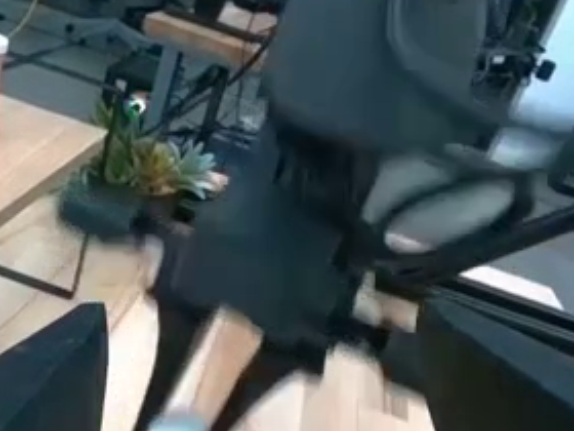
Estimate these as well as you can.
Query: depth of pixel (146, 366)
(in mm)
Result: Close to 486 mm.
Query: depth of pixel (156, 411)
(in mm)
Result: Close to 305 mm.
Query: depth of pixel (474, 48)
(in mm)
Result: Close to 216 mm.
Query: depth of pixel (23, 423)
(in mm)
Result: Close to 66 mm.
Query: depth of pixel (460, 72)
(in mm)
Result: Close to 218 mm.
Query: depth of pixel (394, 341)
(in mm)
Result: Close to 295 mm.
